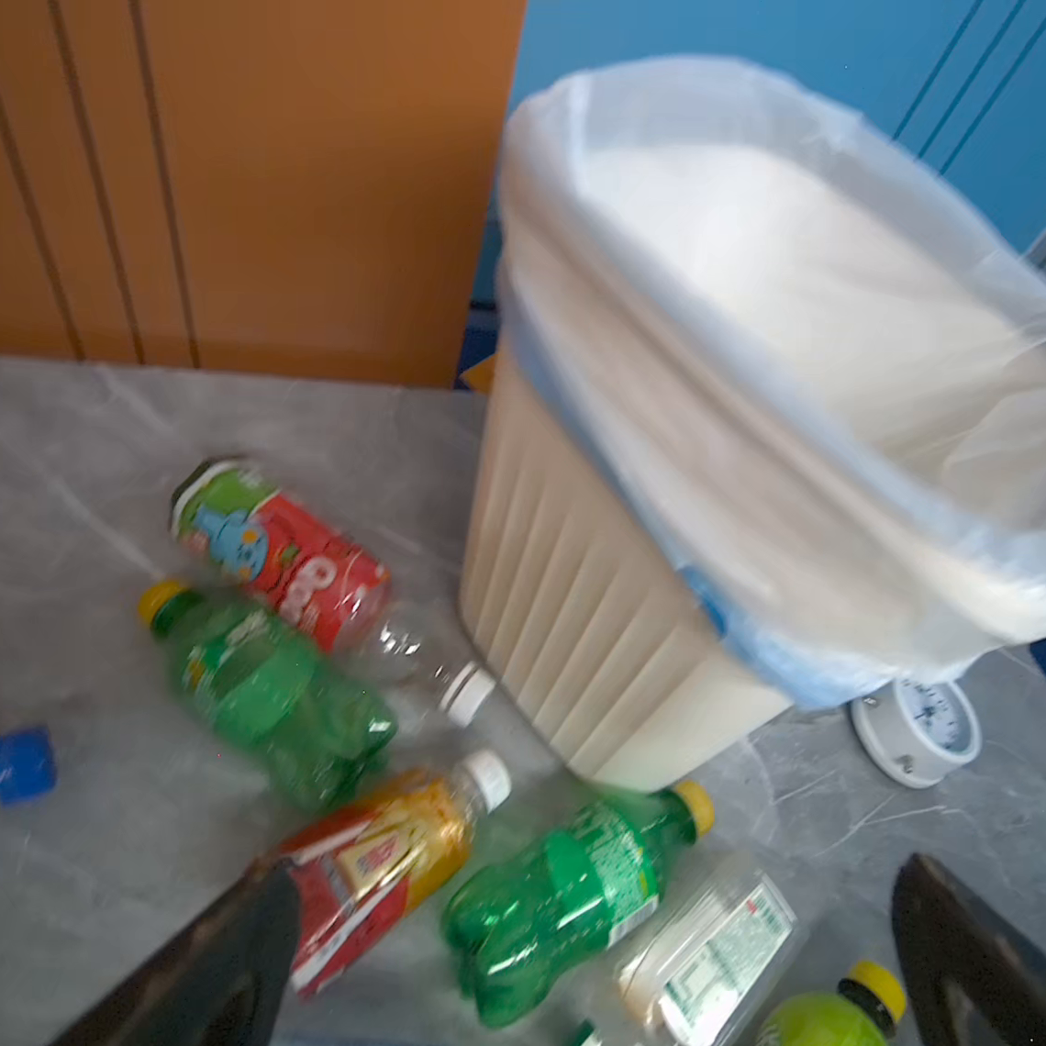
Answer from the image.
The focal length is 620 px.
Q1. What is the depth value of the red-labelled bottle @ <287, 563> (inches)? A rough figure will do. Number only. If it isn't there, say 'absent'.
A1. 14

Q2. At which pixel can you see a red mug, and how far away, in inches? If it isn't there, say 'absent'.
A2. absent

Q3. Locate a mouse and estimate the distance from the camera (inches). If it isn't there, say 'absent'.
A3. absent

